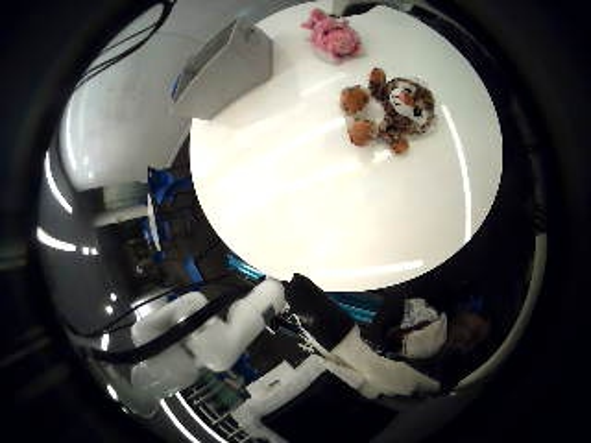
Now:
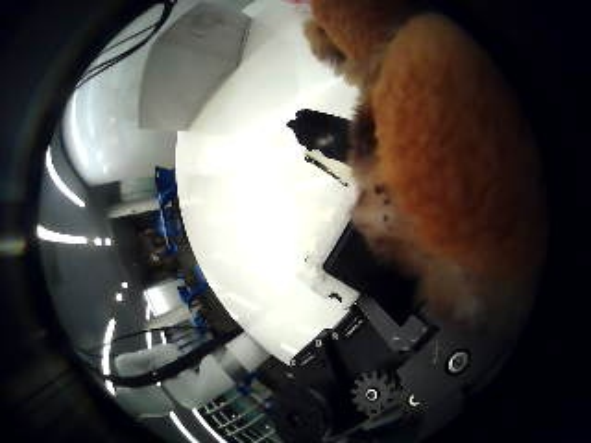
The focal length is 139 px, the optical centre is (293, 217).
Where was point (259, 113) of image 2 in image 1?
[294, 108]
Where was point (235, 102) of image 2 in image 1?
[273, 101]
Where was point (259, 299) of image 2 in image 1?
[291, 217]
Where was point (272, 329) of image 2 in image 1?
[300, 242]
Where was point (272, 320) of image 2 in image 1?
[301, 230]
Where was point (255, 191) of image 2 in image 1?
[293, 144]
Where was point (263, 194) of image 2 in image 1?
[299, 145]
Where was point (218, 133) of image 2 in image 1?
[259, 118]
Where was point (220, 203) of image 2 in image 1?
[260, 160]
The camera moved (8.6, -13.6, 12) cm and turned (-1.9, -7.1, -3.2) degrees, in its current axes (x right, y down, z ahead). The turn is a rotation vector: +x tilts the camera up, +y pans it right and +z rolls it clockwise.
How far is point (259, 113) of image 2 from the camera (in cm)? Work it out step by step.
Match in image 1: (294, 108)
Lens distortion: too large to triangulate
Depth by eye ~ 13.1 cm
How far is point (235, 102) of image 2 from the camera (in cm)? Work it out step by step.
Match in image 1: (273, 101)
Lens distortion: too large to triangulate
Depth by eye ~ 15.5 cm
